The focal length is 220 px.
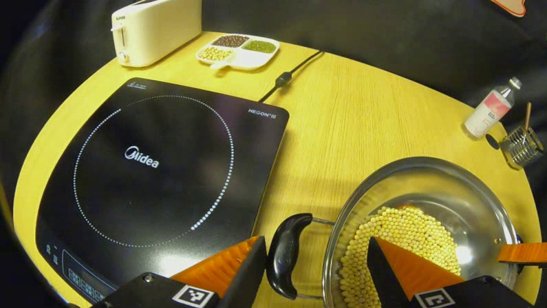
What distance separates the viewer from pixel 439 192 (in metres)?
0.199

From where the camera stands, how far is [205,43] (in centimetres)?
44.5

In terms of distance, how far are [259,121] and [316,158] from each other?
0.287 ft

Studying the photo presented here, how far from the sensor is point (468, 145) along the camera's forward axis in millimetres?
315

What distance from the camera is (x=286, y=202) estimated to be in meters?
0.229

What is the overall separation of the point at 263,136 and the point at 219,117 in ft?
0.190

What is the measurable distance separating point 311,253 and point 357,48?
1.511 ft

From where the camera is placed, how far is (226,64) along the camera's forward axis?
363 mm

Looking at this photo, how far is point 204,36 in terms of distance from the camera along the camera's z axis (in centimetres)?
47.0

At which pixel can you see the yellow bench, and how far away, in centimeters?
[347, 125], 31.2 centimeters

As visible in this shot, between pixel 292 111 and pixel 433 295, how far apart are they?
30.2cm

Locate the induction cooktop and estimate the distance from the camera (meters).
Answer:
(154, 167), 0.193 meters

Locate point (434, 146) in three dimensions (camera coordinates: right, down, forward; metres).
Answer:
(0.273, -0.015, 0.302)

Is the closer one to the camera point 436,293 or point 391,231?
point 436,293

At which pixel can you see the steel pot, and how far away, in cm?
(422, 243), 18.2 cm

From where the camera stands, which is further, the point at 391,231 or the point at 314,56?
the point at 314,56

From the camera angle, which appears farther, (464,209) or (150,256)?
(464,209)

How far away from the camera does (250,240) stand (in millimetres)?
139

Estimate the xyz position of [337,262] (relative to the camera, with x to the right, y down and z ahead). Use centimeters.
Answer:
(5.2, 11.2, 16.9)

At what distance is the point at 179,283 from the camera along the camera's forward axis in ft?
0.247
